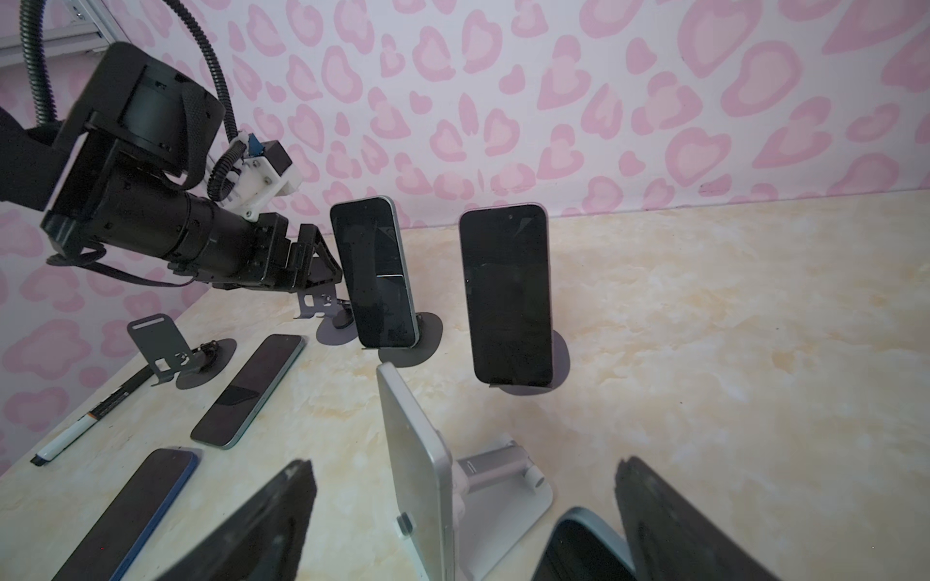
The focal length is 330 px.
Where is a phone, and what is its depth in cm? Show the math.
Location: (366, 231)
Edge pixels: (360, 199), (389, 347)
Span in the image = √((389 − 360)² + (347 − 199)²) = 151 px
Real span ≈ 14.4 cm
Depth = focal length × real span / span in the image = 330 × 14.4 / 151 = 31.5 cm
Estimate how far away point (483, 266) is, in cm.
26.5
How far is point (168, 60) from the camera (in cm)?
57.7
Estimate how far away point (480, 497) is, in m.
0.259
